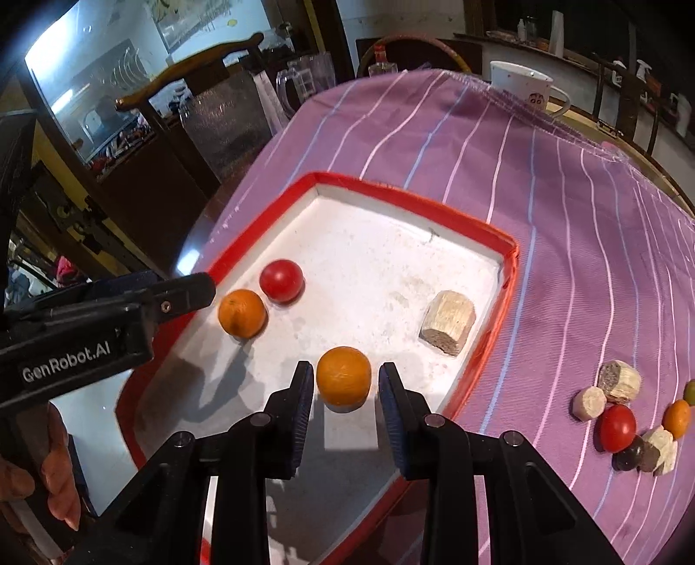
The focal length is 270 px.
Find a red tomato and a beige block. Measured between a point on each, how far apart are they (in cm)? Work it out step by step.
Red tomato: pixel (281, 280), depth ≈ 18.5 cm
Beige block: pixel (448, 322), depth ≈ 14.4 cm
Offset in the image plane ≈ 10.6 cm
Depth offset = 18.5 − 14.4 = 4.1 cm
Distance = √(offset in the image plane² + depth offset²) = √(10.6² + 4.1²) = 11.4 cm
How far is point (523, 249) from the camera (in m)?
0.18
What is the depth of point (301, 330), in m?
0.19
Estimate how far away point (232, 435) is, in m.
0.07
